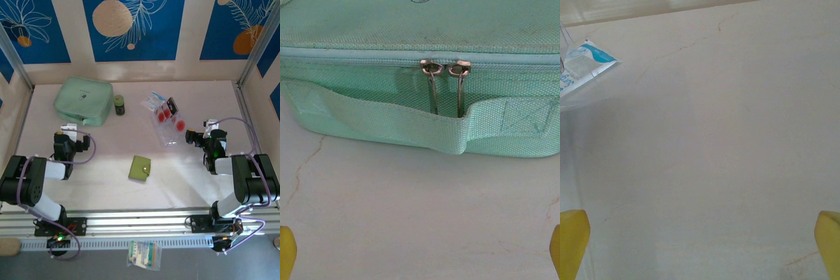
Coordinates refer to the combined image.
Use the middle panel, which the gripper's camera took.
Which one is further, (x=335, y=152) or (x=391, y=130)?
(x=335, y=152)

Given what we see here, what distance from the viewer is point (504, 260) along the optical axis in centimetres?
14.5

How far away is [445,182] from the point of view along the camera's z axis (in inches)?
7.24

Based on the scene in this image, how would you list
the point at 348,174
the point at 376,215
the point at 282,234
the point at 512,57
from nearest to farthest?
the point at 282,234 → the point at 512,57 → the point at 376,215 → the point at 348,174

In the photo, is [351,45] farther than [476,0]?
No

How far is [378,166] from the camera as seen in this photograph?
0.201m

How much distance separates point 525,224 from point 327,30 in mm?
180

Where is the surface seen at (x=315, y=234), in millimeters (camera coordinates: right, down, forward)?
(-70, 63, 168)

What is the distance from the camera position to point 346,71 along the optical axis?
0.159 meters

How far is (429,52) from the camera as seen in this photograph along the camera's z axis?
0.139 metres

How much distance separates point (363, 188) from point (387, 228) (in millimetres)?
38

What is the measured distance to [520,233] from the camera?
0.505ft

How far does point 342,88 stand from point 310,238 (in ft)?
0.335

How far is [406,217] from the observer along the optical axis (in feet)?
0.556

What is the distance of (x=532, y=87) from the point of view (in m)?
0.141

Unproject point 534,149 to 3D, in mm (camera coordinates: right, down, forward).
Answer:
(80, 6, 178)

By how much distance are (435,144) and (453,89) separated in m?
0.037

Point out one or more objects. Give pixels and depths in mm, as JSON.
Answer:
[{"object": "mint-green woven zip pouch", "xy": [436, 85], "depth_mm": 148}]
